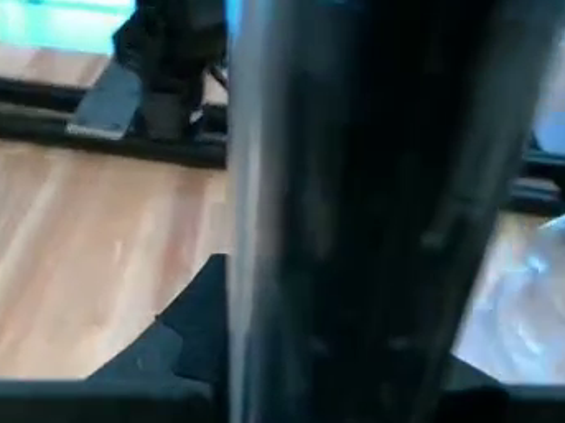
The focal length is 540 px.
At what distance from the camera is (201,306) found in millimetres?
81

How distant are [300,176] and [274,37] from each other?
0.012m

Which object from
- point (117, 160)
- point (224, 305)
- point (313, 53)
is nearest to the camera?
point (313, 53)

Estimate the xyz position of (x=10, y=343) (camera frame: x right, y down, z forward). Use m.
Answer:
(-0.163, 0.079, 0.303)

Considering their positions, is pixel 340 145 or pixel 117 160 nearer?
pixel 340 145

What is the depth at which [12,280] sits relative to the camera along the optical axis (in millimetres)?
334

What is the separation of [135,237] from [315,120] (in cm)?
35.2

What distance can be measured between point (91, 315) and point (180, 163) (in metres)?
0.161

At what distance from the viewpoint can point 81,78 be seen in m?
0.512

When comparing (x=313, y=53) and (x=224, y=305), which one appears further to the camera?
(x=224, y=305)

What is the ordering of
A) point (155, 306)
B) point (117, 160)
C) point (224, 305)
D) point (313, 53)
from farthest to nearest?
point (117, 160) → point (155, 306) → point (224, 305) → point (313, 53)

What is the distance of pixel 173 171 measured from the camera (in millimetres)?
436

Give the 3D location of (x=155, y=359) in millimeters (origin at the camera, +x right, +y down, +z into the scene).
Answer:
(-16, 19, 66)

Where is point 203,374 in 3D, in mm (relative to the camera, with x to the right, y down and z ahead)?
(-10, 19, 63)

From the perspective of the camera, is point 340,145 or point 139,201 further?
point 139,201

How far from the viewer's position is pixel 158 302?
0.343 metres

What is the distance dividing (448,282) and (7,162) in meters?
0.438

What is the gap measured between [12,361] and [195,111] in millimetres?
239

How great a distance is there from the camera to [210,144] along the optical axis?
443mm

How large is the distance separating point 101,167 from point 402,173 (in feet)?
1.360

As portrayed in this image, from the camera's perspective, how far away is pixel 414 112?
1.67 inches

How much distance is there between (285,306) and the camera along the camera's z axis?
5.1 cm

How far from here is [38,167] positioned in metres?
0.414
